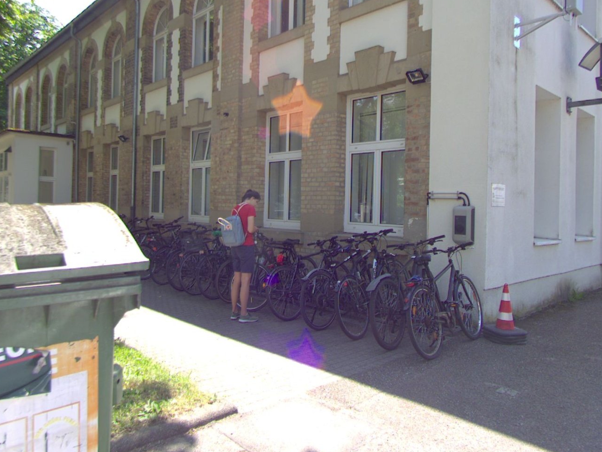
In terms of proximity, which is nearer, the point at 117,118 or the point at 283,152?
the point at 283,152

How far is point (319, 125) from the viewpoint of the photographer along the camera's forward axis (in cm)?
801

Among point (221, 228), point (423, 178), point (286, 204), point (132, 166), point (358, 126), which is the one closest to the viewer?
point (221, 228)

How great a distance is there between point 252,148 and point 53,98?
43.8ft

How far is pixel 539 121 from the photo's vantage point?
8100 mm

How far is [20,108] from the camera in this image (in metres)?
21.7

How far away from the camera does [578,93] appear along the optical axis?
27.4 ft

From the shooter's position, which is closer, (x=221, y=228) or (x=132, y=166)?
(x=221, y=228)

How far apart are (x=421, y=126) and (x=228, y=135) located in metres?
4.48

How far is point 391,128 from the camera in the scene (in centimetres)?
792

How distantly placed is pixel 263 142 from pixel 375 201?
293 centimetres

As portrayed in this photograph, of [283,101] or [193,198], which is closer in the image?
[283,101]

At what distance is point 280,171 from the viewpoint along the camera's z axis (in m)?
9.86

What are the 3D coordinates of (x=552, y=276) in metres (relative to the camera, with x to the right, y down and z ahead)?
(3.92, 0.74, 7.66)

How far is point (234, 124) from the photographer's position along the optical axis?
957 centimetres

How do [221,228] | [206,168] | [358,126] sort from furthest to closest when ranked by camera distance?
[206,168], [358,126], [221,228]

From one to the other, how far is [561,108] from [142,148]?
997cm

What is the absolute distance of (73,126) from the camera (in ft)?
53.9

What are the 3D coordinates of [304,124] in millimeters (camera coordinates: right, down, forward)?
(49, -1763, 8261)

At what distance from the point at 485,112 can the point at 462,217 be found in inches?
51.2

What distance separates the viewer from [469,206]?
599 centimetres

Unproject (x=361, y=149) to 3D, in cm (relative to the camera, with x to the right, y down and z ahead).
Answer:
(99, -122, 776)

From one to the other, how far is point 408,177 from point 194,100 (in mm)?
5942
